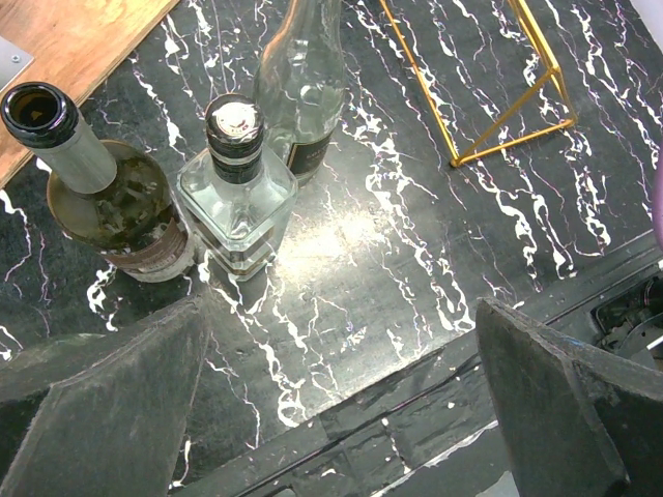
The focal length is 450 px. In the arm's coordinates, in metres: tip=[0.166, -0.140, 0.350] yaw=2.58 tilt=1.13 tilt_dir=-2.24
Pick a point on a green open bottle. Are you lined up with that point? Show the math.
Green open bottle: at (108, 198)
Spot straight below the gripper: (274, 346)
Offset right in the image ≈ -0.116 m
Offset up in the image ≈ 0.077 m
Image right, in the arm's axes = (cos(yaw), sin(yaw)) = (cos(2.58), sin(2.58)) = (-0.846, 0.533)
Image up, in the arm's axes = (-sin(yaw), cos(yaw)) = (-0.533, -0.846)
Move = offset right × image right + offset up × image up = -0.116 × (-0.846, 0.533) + 0.077 × (-0.533, -0.846) = (0.057, -0.127) m
Target = tip + move = (0.166, -0.140) + (0.057, -0.127) = (0.223, -0.267) m
Distance to move = √(0.057² + (-0.127)²) = 0.139 m
Lined up (within 0.02 m)? 0.139 ≥ 0.02, so no
